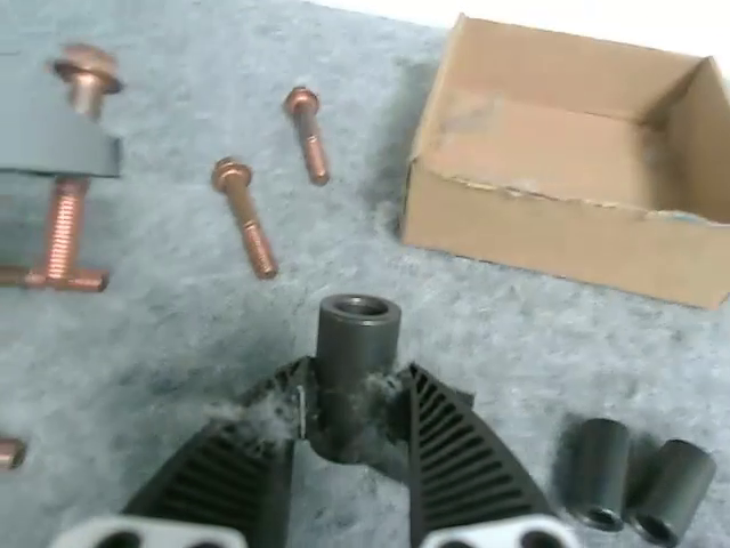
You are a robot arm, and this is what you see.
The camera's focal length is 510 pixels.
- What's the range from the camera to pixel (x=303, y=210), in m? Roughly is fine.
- Somewhere near 0.26 m.
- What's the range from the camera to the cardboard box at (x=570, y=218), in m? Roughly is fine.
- Somewhere near 0.21 m.
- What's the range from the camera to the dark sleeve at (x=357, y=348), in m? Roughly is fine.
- Somewhere near 0.11 m.
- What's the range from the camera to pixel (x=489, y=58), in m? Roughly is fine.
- Somewhere near 0.32 m.
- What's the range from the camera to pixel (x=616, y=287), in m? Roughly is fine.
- Somewhere near 0.24 m.
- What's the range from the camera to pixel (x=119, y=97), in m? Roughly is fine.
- Somewhere near 0.32 m.
